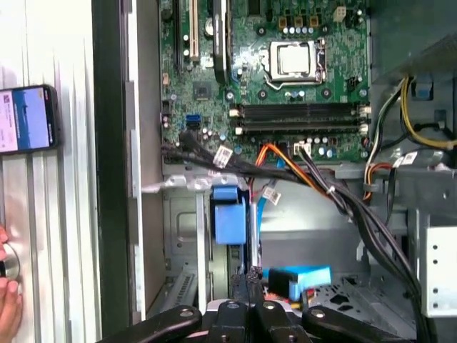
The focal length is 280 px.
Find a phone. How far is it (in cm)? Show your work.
Pixel: (29, 118)
Opposite edges: (25, 86), (30, 151)
Apparent span = √((30 - 25)² + (151 - 86)²) = 65 px
Physical span ≈ 7.9 cm
Depth = focal length · physical span / apparent span = 280 · 7.9 / 65 = 34.0 cm
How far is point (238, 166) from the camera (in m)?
0.269
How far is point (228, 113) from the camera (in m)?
0.334
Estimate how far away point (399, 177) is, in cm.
27.0
